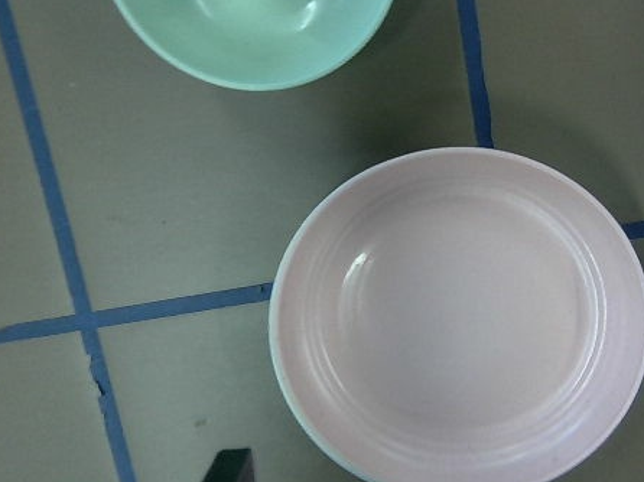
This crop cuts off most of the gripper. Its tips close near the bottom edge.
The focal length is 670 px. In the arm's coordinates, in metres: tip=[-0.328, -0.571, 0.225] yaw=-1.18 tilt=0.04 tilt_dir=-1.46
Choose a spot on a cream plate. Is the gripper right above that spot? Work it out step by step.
Cream plate: pixel (461, 322)
Going straight down, the gripper lands at: (410, 272)
Error right in the image ~ 0.029 m
Error up in the image ~ -0.030 m
Image right, in the arm's axes = (cos(yaw), sin(yaw)) = (cos(-1.18), sin(-1.18)) = (0.381, -0.925)
Image up, in the arm's axes = (-sin(yaw), cos(yaw)) = (0.925, 0.381)
Move = error right * image right + error up * image up = 0.029 * (0.381, -0.925) + (-0.030) * (0.925, 0.381) = (-0.017, -0.038) m
Goal = tip + move = (-0.328, -0.571) + (-0.017, -0.038) = (-0.345, -0.609) m
Distance to move = sqrt((-0.017)**2 + (-0.038)**2) = 0.042 m
Lined up (within 0.02 m)? 0.042 >= 0.02, so no
